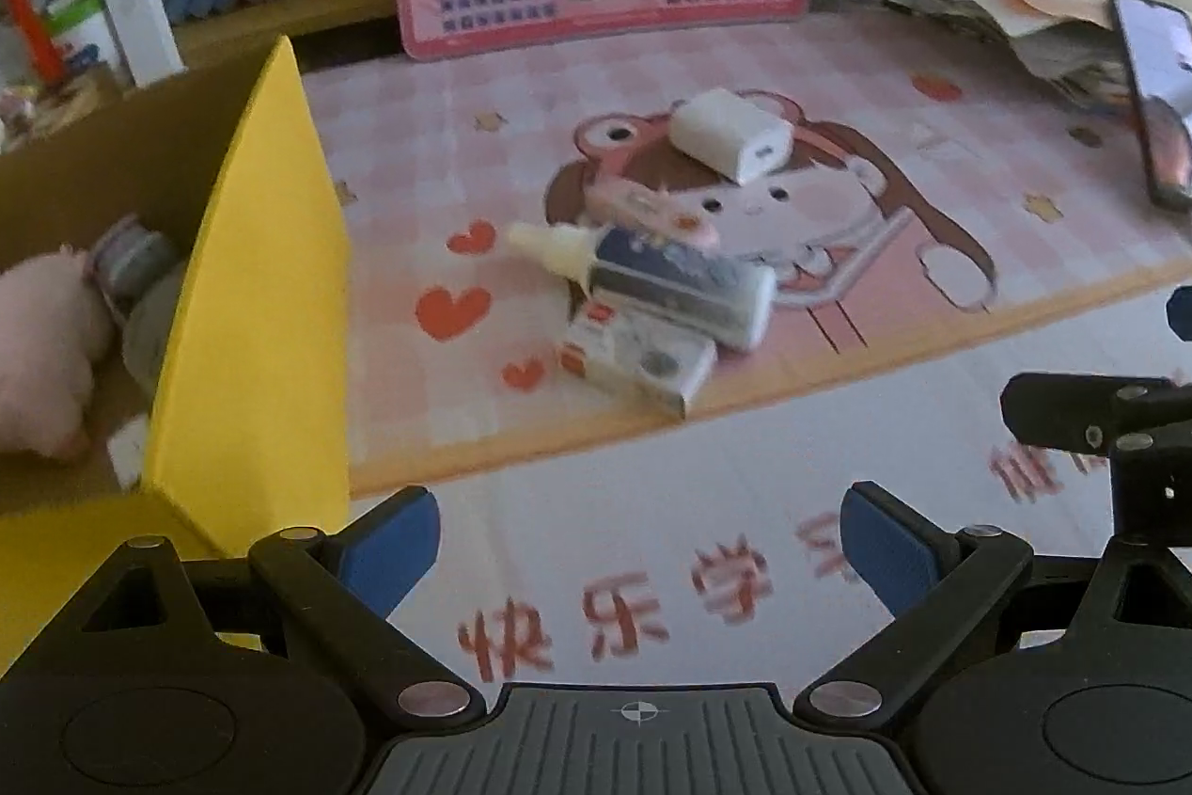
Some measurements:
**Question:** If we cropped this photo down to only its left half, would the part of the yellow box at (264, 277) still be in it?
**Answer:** yes

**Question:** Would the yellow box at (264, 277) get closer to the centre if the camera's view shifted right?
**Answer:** no

